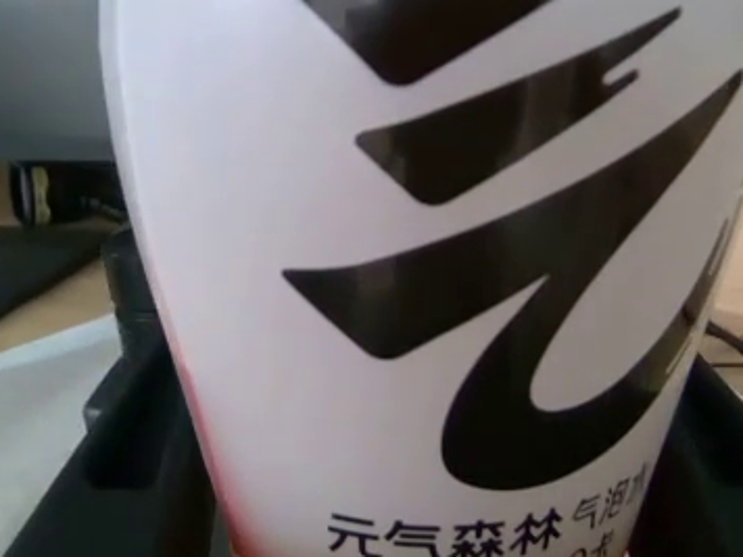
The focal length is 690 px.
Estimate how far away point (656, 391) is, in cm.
7.2
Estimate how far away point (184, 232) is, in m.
0.063
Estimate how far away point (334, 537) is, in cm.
7.6
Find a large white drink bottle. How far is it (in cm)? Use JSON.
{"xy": [441, 117], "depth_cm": 5.2}
